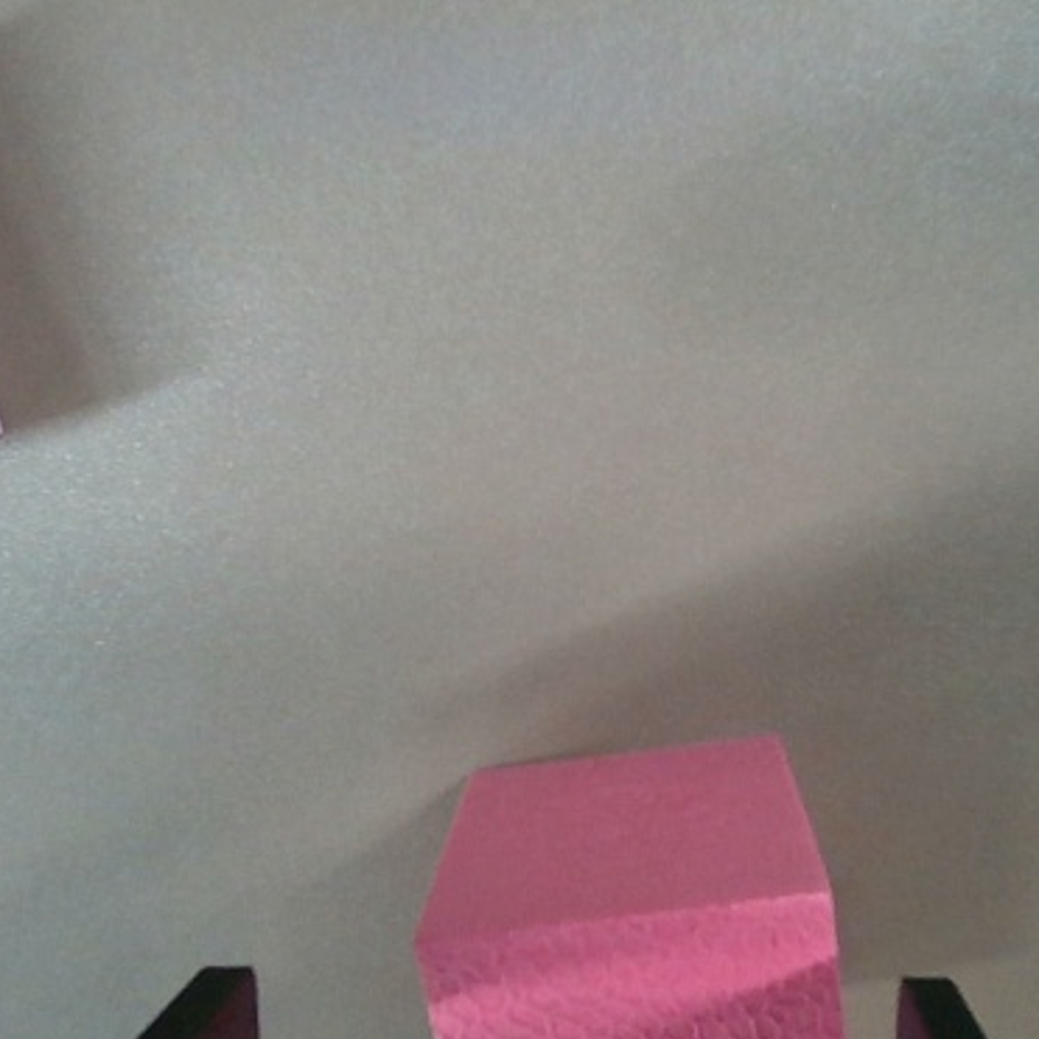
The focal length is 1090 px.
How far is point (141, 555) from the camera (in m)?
0.20
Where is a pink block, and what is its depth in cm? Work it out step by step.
Location: (628, 931)
Opposite edges: (432, 1022), (838, 975)
Apparent size = √((838 − 432)² + (1022 − 975)²) = 409 px
Physical size ≈ 5.9 cm
Depth = focal length × physical size / apparent size = 1090 × 5.9 / 409 = 15.7 cm
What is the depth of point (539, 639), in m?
0.20
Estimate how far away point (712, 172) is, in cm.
17.8
